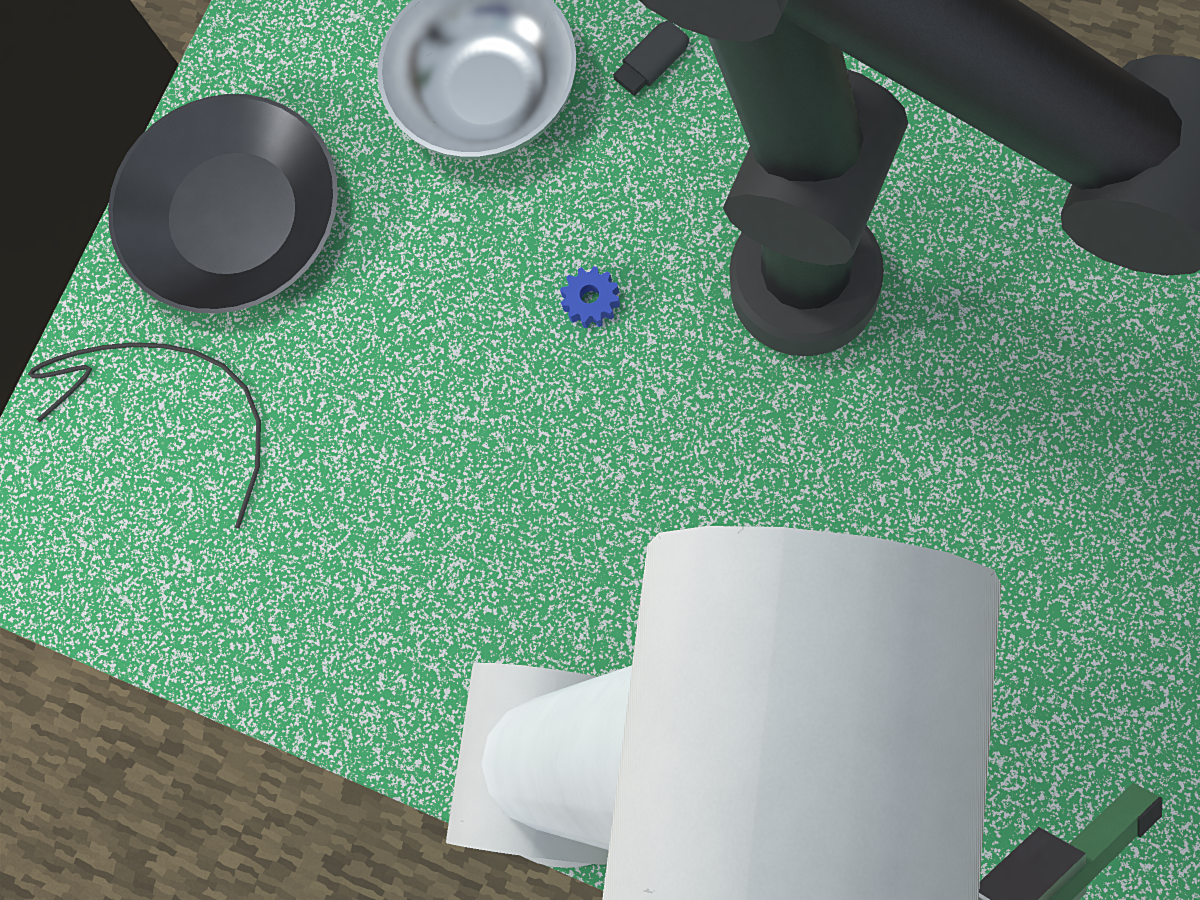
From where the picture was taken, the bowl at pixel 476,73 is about 99.1 cm away.
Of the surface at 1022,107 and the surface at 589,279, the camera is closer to the surface at 1022,107.
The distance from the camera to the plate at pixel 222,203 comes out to 98.6 cm.
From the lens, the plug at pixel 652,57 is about 97.2 cm away.
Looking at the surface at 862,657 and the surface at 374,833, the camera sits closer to the surface at 862,657.
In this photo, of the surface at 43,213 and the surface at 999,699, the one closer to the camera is the surface at 999,699.
